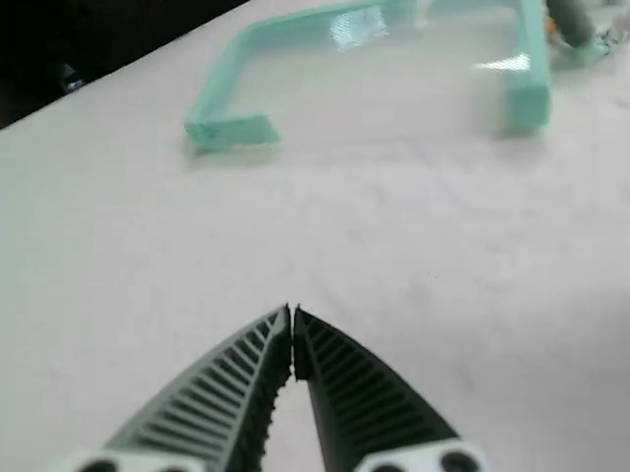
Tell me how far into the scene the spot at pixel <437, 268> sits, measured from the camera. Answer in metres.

Roughly 0.21 metres from the viewpoint.

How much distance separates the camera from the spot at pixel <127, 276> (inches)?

11 inches from the camera.

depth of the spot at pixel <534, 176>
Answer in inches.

I'd estimate 9 inches.

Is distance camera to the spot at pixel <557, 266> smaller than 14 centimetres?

No

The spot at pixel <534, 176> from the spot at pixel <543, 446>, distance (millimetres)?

approx 130 millimetres

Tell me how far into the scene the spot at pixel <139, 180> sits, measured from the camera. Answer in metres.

I'd estimate 0.32 metres.

